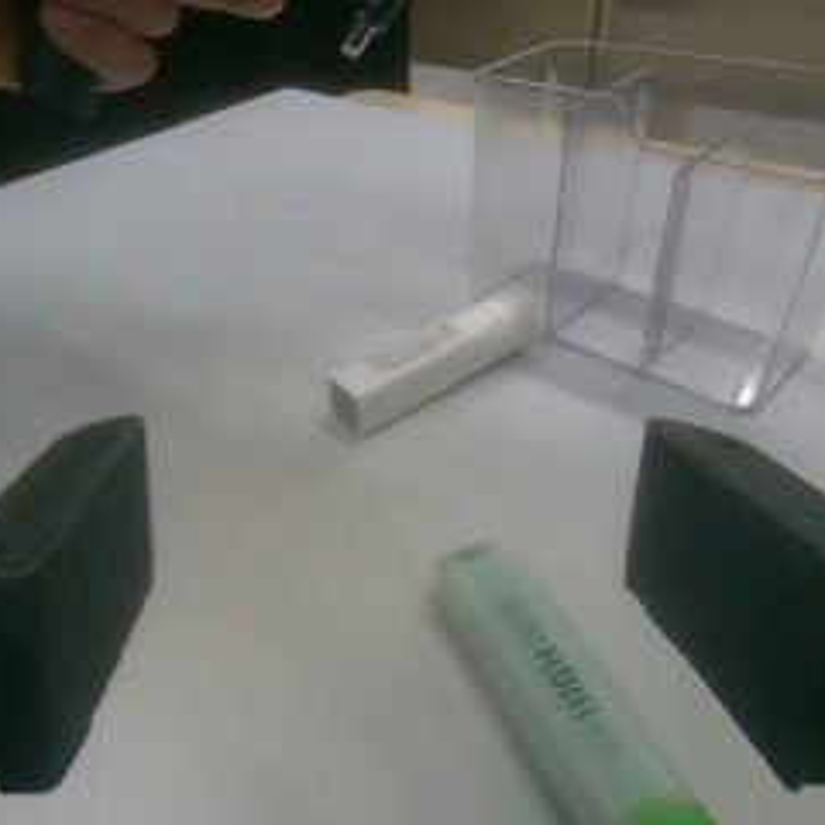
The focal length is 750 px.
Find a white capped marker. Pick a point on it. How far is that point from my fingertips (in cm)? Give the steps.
Where the fingertips would meet: at (381, 456), depth ≈ 11.2 cm
White capped marker: at (434, 359), depth ≈ 27.5 cm
Ahead = object depth - fingertip depth = 27.5 - 11.2 = 16.3 cm
Right of the fingertips ≈ 3.3 cm
Down from the fingertips ≈ -2.6 cm
Distance = sqrt(ahead^2 + right^2 + down^2) = sqrt(16.3^2 + 3.3^2 + (-2.6)^2) = 16.8 cm
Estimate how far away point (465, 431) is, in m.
0.270
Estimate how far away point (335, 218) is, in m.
0.429
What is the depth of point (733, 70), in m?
0.266
